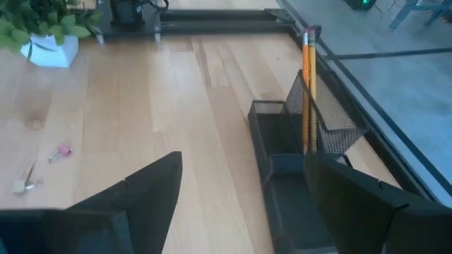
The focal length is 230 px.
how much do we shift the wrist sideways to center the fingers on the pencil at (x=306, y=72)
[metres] 0.093 metres to the right, approximately.
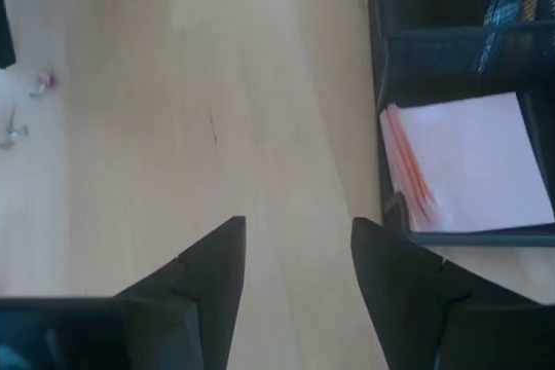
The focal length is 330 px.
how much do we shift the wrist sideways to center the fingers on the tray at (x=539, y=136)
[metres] 0.148 metres to the right, approximately.
